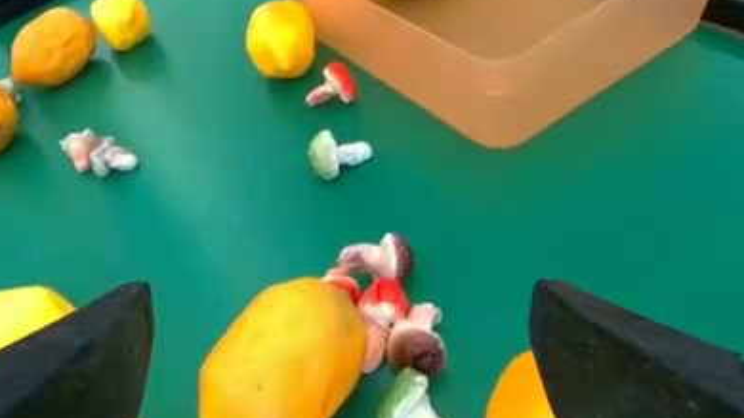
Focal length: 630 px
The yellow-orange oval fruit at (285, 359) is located 5.2 in from the end effector's fingertips.
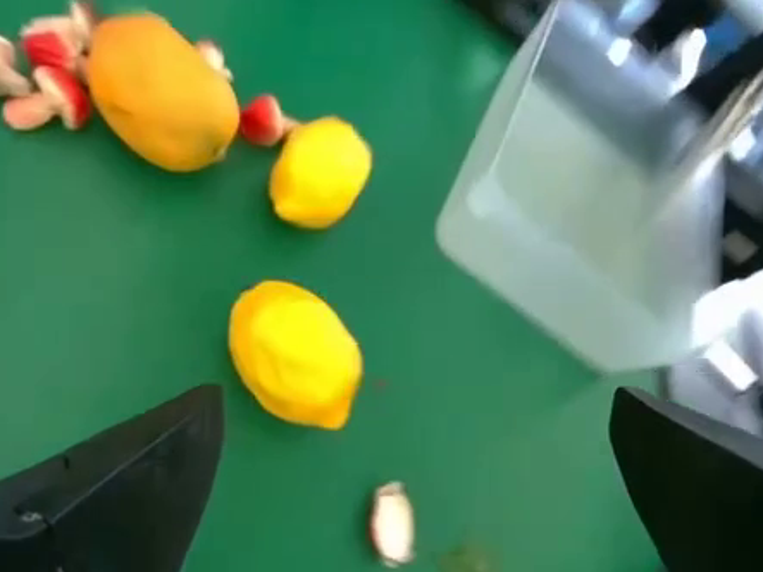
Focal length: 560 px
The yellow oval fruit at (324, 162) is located 7.7 in from the end effector's fingertips.
